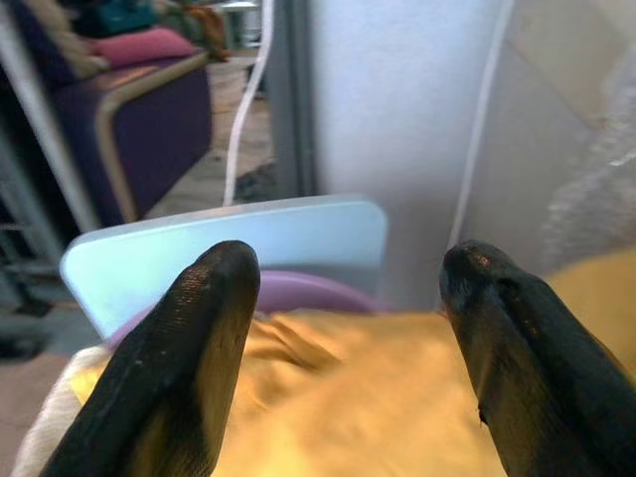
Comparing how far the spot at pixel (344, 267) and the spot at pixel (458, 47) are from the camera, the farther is the spot at pixel (458, 47).
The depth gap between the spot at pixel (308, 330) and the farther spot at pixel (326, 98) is 46.1 centimetres.
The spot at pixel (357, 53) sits 72.4 centimetres from the camera.
